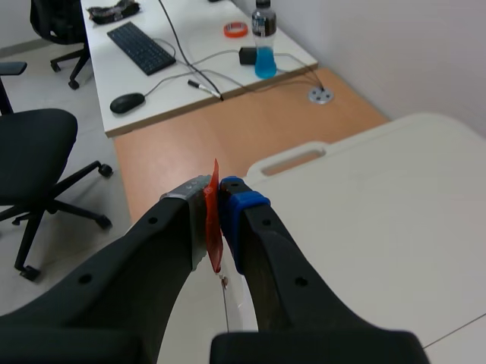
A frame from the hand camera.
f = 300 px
<question>If you stood opposite the camera facing the lens, which side is the mouse on, left or right?</question>
<answer>right</answer>
<question>Exchanging the mouse with the blue liquid, does the blue liquid travel toward the image's left or right side?</question>
<answer>left</answer>
